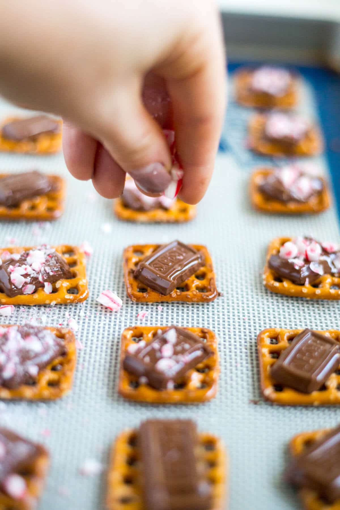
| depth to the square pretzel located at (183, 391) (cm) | 23 |
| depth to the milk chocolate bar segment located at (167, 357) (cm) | 23 |
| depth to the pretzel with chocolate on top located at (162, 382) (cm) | 23 |
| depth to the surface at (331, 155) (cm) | 35 |
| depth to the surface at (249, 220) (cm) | 31 |
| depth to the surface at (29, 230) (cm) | 29 |
